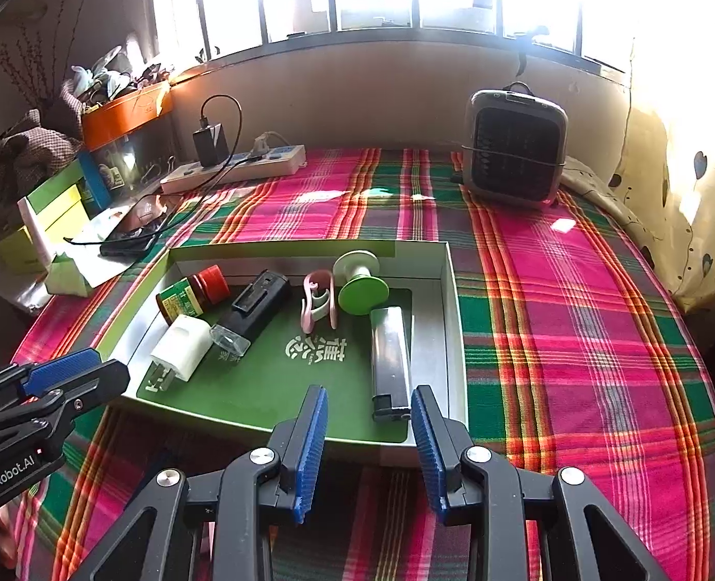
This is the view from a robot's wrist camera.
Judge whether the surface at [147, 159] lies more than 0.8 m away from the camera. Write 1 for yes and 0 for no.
0

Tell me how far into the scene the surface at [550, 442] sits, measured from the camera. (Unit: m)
0.138 m

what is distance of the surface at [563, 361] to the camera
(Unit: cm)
17.5 cm

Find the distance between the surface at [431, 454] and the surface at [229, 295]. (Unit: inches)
8.4 in

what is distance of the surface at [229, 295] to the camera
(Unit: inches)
9.7 in

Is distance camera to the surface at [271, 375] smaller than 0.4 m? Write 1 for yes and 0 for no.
1

